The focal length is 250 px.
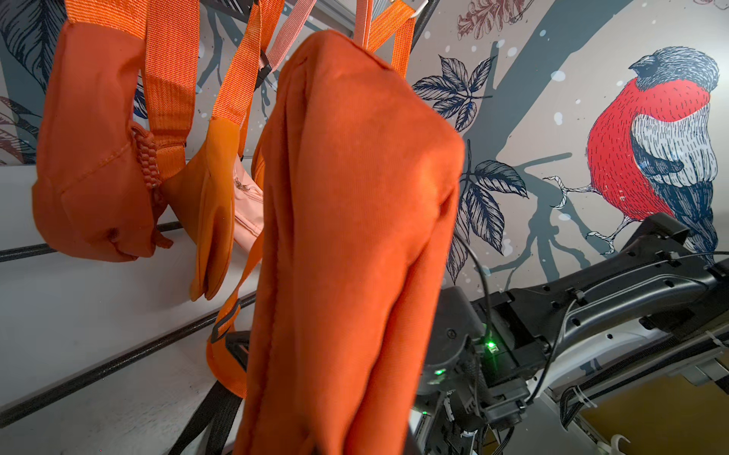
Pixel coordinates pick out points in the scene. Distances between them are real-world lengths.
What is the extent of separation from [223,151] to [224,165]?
11 mm

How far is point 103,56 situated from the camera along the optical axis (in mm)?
166

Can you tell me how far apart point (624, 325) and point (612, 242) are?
416 millimetres

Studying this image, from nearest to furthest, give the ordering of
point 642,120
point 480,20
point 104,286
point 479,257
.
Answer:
point 104,286 < point 642,120 < point 480,20 < point 479,257

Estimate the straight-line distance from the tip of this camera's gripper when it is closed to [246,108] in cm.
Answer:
23.2

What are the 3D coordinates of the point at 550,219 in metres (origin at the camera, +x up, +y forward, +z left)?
(0.007, 0.583, -0.428)

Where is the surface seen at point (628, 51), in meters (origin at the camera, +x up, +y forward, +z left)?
(0.287, 0.458, -0.477)

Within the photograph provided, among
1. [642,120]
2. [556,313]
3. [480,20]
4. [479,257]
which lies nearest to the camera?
[556,313]

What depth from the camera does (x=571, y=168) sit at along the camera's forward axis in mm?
541

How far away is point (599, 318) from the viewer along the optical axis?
0.223 m

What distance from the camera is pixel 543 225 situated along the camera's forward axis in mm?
594

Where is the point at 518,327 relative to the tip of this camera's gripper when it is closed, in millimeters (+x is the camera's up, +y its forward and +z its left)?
(-40, 139, -143)

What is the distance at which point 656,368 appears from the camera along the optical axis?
1.759ft

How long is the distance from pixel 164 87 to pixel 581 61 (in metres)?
0.676

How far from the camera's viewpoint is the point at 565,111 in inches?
20.56

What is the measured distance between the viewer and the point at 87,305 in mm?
324

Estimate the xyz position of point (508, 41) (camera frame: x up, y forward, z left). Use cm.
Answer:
(36.4, 54.8, -31.3)

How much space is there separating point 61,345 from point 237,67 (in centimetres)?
35.3

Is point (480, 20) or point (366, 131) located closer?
point (366, 131)

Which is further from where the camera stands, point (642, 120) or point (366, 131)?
point (642, 120)

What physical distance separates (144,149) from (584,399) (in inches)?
36.91

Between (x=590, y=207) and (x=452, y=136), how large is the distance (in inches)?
26.18

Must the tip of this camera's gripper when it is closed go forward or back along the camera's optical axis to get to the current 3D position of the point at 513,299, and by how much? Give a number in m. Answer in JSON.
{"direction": "forward", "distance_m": 0.150}

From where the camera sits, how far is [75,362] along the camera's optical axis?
286mm

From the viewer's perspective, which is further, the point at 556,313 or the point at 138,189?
the point at 556,313

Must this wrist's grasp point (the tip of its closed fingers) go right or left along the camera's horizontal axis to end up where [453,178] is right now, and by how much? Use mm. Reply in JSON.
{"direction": "right", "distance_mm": 22}

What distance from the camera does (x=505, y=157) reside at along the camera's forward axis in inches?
23.64
